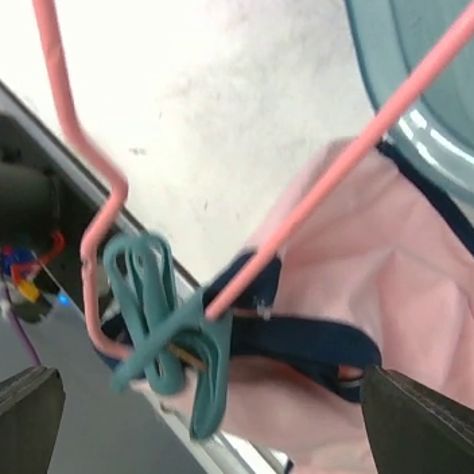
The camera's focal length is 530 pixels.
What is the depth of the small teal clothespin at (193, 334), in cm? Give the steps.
Physical size: about 3.3 cm
Endpoints: (130, 339), (230, 332)
Apparent size = sqrt((230 - 130)^2 + (339 - 332)^2) = 100 px
Distance = focal length * physical size / apparent size = 530 * 3.3 / 100 = 17.5 cm
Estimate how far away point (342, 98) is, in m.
0.27
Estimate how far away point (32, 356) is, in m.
0.45
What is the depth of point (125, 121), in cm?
36.9
